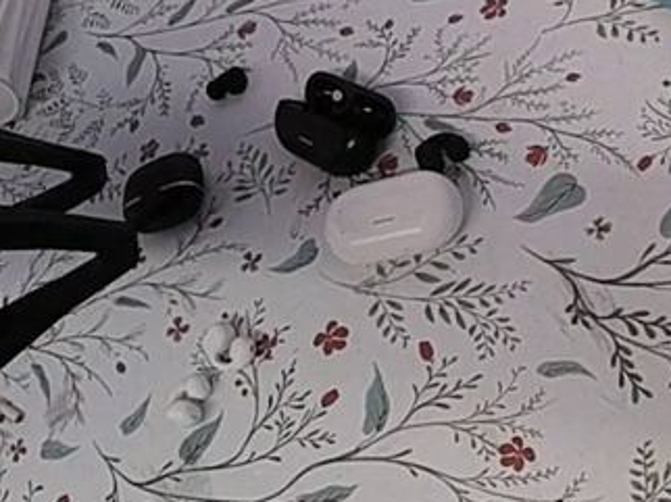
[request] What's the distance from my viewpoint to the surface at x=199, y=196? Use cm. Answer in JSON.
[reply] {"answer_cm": 39.7}
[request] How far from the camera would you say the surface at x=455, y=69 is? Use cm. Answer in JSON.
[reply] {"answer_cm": 36.8}
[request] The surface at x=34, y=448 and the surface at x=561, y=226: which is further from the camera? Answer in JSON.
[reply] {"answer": "surface at x=34, y=448"}
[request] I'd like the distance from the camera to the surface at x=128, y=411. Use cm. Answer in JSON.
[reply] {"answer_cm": 36.7}
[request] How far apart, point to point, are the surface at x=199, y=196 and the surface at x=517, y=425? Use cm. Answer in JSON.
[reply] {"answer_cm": 21.8}
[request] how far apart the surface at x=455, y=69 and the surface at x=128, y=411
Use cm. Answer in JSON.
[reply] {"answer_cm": 25.4}
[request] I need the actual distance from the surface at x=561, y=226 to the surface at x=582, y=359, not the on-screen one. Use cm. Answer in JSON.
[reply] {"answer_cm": 6.1}
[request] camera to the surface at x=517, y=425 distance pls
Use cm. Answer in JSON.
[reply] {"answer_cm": 27.9}
